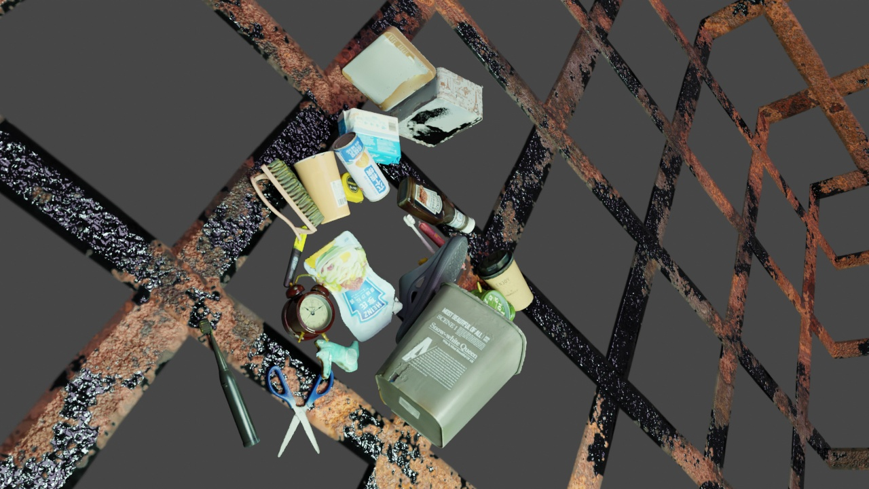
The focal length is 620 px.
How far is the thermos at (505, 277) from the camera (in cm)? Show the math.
Edges: (486, 257), (531, 302)
Physical span across the line of sight ≈ 14.4 cm
Apparent span = √((531 - 486)² + (302 - 257)²) = 64 px
Depth = focal length · physical span / apparent span = 620 · 14.4 / 64 = 139.5 cm
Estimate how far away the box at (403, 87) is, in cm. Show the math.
Edges: (374, 40), (462, 131)
Physical span across the line of sight ≈ 26.2 cm
Apparent span = √((462 - 374)² + (131 - 40)²) = 127 px
Depth = focal length · physical span / apparent span = 620 · 26.2 / 127 = 127.9 cm
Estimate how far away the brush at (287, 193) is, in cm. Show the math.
Edges: (261, 165), (315, 232)
Physical span across the line of sight ≈ 15.2 cm
Apparent span = √((315 - 261)² + (232 - 165)²) = 86 px
Depth = focal length · physical span / apparent span = 620 · 15.2 / 86 = 109.6 cm
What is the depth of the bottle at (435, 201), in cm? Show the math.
Edges: (397, 188), (473, 229)
Physical span across the line of sight ≈ 18.8 cm
Apparent span = √((473 - 397)² + (229 - 188)²) = 86 px
Depth = focal length · physical span / apparent span = 620 · 18.8 / 86 = 135.5 cm
